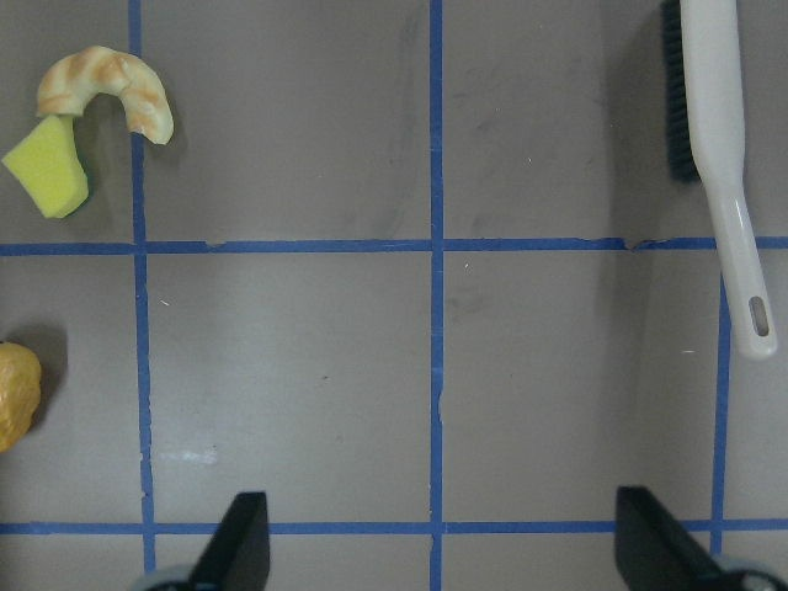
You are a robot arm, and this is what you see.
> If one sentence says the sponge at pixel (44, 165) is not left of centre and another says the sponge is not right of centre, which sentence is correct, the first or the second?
the second
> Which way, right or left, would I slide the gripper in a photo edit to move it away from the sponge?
right
